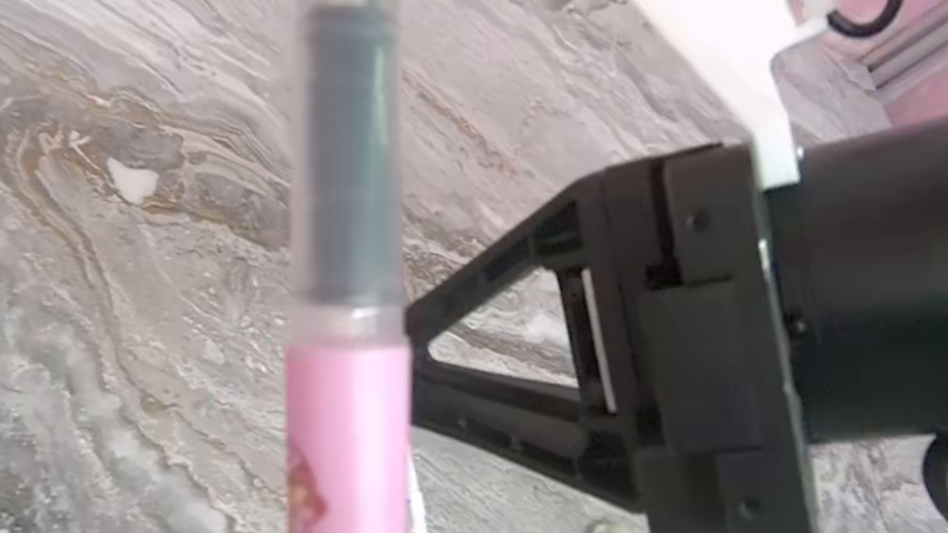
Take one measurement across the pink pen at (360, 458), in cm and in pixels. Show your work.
True span ≈ 1.1 cm
Opposite edges: (288, 458), (409, 459)
Span in pixels = √((409 - 288)² + (459 - 458)²) = 121 px
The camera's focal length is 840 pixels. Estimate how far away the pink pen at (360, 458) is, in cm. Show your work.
Distance = focal length × true span / span in pixels = 840 × 1.1 / 121 = 7.6 cm
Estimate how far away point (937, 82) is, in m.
0.817
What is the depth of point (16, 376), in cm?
29.2
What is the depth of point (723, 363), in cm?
14.0
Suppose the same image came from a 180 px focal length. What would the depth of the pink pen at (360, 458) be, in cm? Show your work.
Distance = focal length × true span / span in pixels = 180 × 1.1 / 121 = 1.6 cm
